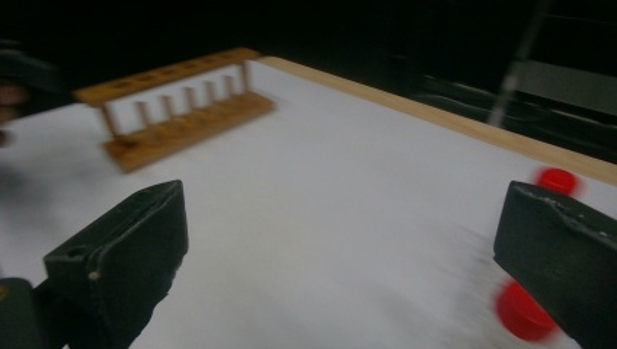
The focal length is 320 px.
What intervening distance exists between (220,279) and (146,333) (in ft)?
0.208

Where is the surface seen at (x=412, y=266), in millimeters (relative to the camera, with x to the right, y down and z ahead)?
(92, 80, 277)

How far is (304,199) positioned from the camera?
13.49 inches

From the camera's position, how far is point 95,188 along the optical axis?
35.3cm

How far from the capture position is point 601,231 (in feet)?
0.202

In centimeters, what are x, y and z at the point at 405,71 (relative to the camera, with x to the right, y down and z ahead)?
(52.4, -55.4, 168.7)

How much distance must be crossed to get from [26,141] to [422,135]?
1.790ft

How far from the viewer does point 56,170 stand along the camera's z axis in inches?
14.82

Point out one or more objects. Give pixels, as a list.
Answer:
- wooden rack [175,109]

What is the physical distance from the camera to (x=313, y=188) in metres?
0.359

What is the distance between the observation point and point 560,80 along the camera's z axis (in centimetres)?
139.2

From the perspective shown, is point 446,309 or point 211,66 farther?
point 211,66

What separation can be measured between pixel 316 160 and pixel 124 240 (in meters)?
0.345

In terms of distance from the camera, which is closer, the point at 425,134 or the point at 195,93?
the point at 425,134

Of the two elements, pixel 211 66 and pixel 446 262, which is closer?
pixel 446 262

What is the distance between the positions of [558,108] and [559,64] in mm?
476

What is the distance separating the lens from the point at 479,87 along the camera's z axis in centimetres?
202.4

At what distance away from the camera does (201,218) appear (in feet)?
1.044
